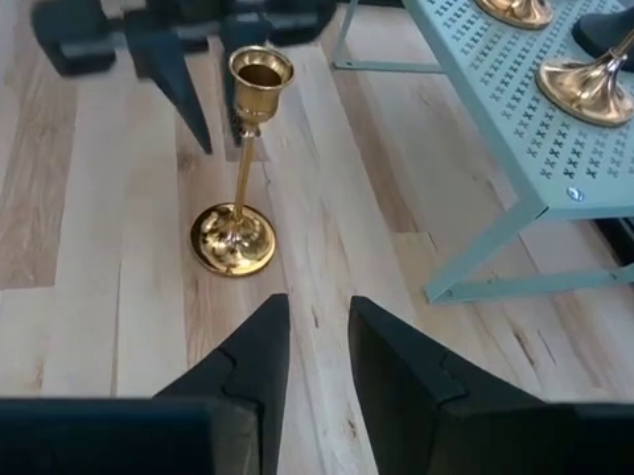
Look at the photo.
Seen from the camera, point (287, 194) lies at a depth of 37.3 centimeters.
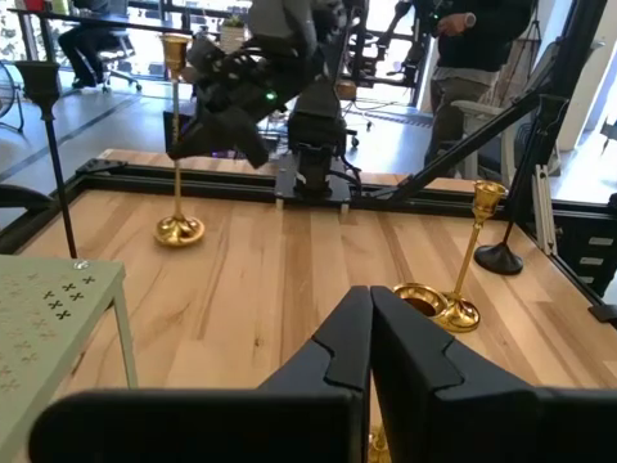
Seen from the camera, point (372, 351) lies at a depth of 8.8 centimeters.
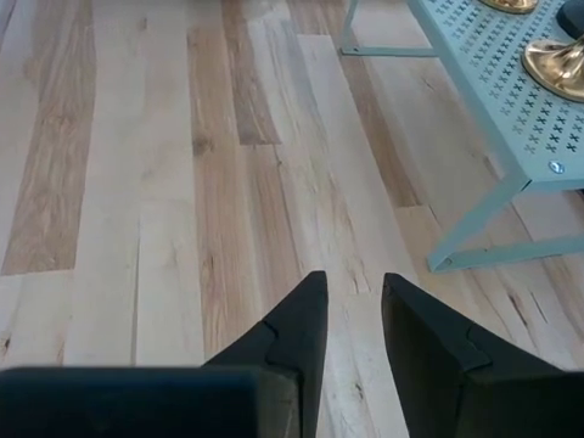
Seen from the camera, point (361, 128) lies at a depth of 41.4 centimeters.
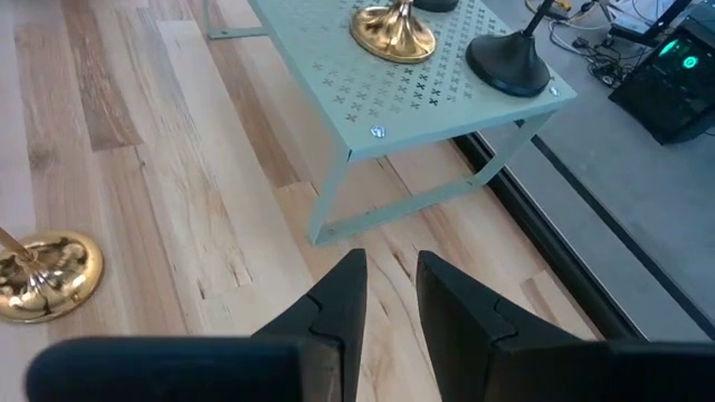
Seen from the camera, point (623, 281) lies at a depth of 148.0 centimeters.
